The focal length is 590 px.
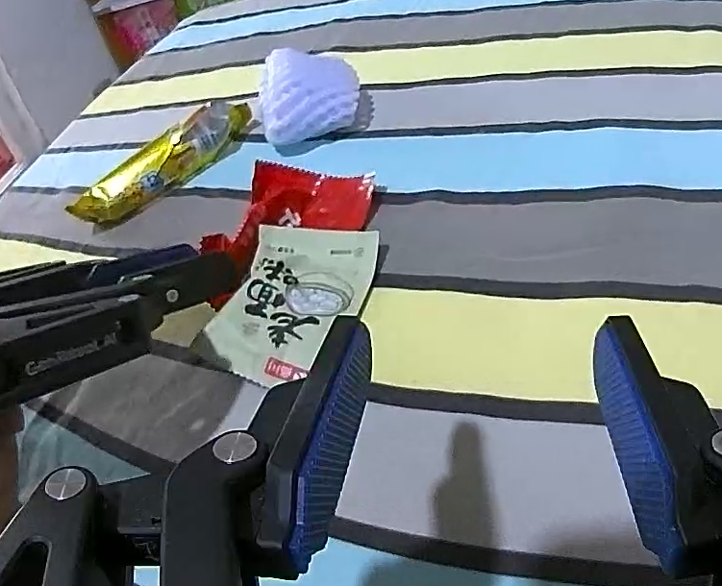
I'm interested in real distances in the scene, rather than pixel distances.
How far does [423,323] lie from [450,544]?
8.6 cm

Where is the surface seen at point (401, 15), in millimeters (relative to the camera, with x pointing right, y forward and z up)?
(26, 416, 210)

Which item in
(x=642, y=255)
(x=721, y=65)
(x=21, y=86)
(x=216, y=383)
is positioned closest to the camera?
(x=642, y=255)

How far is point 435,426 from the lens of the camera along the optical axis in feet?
0.629

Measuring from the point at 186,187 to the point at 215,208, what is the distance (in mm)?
40

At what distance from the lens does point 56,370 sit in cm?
15.8

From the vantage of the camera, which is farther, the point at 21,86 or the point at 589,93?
the point at 21,86

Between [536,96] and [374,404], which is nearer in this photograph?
[374,404]

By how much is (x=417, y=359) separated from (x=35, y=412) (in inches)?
7.52

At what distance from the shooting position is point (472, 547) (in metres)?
0.160

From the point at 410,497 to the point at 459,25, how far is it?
1.072 ft

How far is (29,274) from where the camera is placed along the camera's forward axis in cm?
23.1

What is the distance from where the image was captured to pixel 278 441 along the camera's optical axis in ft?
0.291

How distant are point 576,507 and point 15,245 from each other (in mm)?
391

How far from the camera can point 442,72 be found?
0.340m

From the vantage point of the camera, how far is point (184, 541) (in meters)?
0.069

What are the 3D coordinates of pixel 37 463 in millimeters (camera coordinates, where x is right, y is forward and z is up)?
(-149, 235, -83)

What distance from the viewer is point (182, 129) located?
1.118ft

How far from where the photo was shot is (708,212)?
203 millimetres

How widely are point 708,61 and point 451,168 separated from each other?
0.159 m

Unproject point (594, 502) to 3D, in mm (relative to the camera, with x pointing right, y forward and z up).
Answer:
(64, 155, -63)

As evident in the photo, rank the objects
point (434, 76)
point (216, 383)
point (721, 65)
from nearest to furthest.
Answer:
point (216, 383) < point (721, 65) < point (434, 76)

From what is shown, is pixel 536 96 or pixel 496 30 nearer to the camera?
pixel 536 96
